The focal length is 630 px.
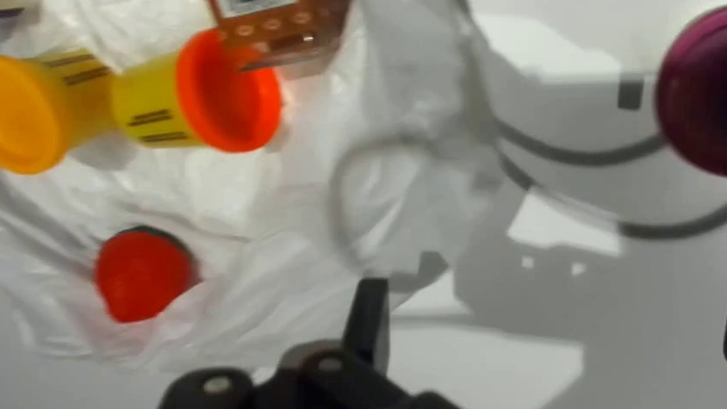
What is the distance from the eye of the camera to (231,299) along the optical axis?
296mm

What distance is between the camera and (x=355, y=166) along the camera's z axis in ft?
0.779

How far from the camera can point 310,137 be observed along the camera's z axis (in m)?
0.252

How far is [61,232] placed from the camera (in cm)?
35.9

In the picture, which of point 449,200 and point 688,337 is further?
point 688,337

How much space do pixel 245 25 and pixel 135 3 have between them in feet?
0.276

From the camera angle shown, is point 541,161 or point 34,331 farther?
point 34,331

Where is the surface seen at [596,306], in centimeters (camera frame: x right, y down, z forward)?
(10.5, 4.6, 27.5)

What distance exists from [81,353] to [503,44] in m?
0.259

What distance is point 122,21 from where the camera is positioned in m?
0.298

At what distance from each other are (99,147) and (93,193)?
0.092 feet

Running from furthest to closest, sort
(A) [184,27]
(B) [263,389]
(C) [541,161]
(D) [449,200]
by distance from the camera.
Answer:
(A) [184,27] → (C) [541,161] → (D) [449,200] → (B) [263,389]

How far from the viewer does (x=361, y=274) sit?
0.240 metres

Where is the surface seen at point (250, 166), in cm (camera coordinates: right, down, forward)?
(-5.3, -1.8, 30.9)

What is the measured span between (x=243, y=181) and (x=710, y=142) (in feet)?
0.693

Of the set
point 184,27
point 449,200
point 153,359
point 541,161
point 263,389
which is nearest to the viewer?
point 263,389

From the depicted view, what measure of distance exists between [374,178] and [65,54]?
16.6 cm

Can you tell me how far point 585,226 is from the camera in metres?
0.262

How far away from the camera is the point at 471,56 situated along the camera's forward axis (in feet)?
0.828

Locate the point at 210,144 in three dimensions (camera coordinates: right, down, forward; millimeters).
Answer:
(-59, -24, 260)

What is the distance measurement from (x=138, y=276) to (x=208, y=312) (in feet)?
0.152

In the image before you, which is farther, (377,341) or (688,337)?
(688,337)

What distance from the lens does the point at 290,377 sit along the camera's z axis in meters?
0.117
